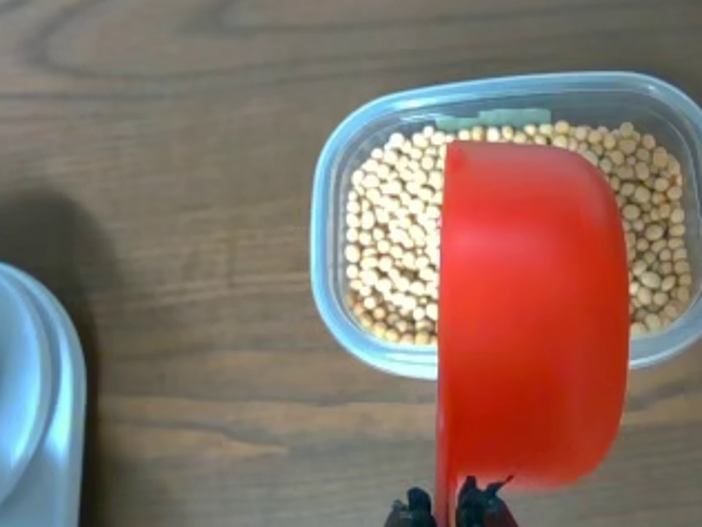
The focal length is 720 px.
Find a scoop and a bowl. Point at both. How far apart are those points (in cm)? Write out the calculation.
Scoop: at (532, 385), depth ≈ 10.0 cm
Bowl: at (600, 98), depth ≈ 29.4 cm
Difference across the image ≈ 11.0 cm
Depth difference = 29.4 - 10.0 = 19.4 cm
Straight-line distance = √(difference across the image² + depth difference²) = √(11.0² + 19.4²) = 22.3 cm
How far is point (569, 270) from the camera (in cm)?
10.1
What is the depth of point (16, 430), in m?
0.321
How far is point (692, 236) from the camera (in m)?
0.279
